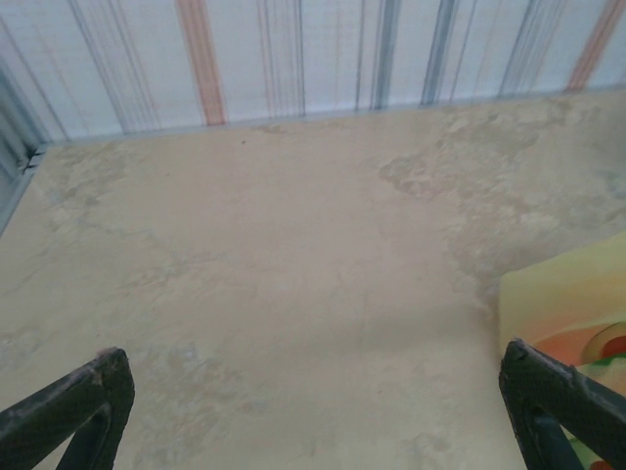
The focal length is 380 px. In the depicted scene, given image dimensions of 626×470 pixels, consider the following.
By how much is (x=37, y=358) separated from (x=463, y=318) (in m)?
0.38

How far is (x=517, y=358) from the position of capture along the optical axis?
0.09 m

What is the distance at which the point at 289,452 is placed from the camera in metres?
0.28

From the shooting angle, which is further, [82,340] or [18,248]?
[18,248]

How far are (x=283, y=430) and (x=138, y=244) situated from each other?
25.2 cm

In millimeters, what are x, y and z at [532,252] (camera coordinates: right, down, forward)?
(234, 20, 396)

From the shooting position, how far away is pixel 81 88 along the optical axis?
0.54 m

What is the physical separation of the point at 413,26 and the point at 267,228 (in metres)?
0.37

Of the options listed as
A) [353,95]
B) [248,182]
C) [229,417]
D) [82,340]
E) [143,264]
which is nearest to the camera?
[229,417]

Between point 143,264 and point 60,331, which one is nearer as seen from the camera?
point 60,331

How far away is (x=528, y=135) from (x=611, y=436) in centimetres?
56.9

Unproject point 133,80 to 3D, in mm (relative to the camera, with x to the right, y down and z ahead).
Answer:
(-251, -217, 540)

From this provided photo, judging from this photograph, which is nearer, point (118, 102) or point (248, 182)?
point (248, 182)

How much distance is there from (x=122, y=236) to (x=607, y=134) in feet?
2.16

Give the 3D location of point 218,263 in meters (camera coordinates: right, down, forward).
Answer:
(-0.094, 0.032, 0.395)

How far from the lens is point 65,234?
16.87 inches

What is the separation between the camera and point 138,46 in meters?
0.51

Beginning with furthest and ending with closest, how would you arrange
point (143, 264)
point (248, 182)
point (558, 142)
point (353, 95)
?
point (353, 95) → point (558, 142) → point (248, 182) → point (143, 264)

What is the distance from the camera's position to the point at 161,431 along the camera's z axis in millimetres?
287

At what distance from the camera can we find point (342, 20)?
52.5cm

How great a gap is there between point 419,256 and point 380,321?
0.295 feet

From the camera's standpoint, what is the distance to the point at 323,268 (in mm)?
388

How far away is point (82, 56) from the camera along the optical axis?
50.7cm
